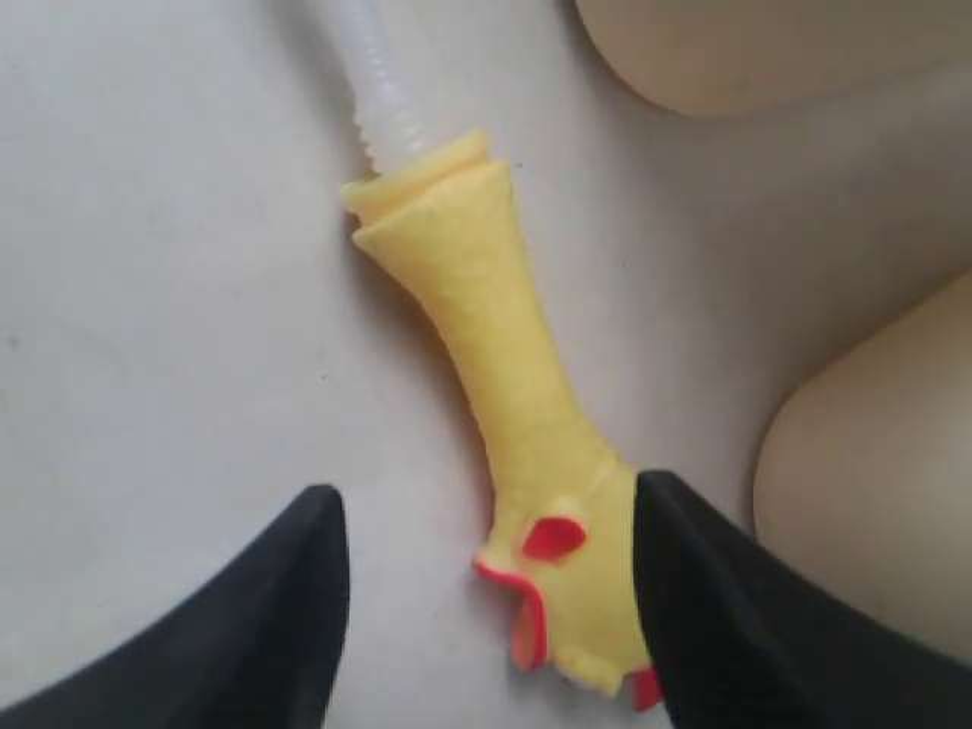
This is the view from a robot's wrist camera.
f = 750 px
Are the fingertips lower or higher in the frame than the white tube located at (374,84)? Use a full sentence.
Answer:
In the frame, the fingertips appear lower than the white tube located at (374,84).
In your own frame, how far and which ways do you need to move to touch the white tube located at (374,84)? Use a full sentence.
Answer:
My fingers reach the white tube located at (374,84) once I move 2.5 centimeters left, 6.7 centimeters up and 7.4 centimeters forward.
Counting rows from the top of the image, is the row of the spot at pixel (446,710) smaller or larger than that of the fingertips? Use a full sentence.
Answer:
The row number is larger for the spot at pixel (446,710).
